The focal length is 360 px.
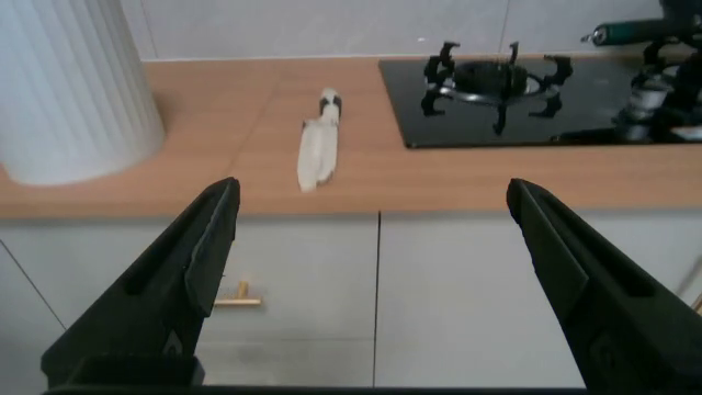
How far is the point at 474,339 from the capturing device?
529 mm

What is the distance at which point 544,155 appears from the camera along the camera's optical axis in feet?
1.323

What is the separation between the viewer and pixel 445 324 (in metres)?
0.500

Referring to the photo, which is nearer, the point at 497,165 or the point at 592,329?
the point at 592,329

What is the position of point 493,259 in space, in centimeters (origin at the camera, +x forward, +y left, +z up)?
(42.2, -16.8, -7.5)

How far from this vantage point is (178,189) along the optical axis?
35.1 cm

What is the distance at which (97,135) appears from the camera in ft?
1.178

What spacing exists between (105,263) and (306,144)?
258 millimetres

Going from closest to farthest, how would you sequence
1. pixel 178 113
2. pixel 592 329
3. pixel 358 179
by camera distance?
pixel 592 329 < pixel 358 179 < pixel 178 113

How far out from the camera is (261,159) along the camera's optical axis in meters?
0.395

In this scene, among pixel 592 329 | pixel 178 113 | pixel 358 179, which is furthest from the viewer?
pixel 178 113

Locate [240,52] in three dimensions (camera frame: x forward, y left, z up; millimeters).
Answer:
(833, 255, 334)

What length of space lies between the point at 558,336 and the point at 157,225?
56.3 centimetres

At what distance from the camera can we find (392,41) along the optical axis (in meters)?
0.832

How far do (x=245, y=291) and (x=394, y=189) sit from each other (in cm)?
21.9

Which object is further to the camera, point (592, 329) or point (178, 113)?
point (178, 113)

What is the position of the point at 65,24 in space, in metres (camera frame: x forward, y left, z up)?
(0.317, 0.254, 0.152)

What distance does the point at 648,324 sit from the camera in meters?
0.069

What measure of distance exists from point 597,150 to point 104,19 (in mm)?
543

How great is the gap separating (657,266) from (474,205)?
0.922 feet

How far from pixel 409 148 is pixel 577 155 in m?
0.189

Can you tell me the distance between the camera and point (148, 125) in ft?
1.334
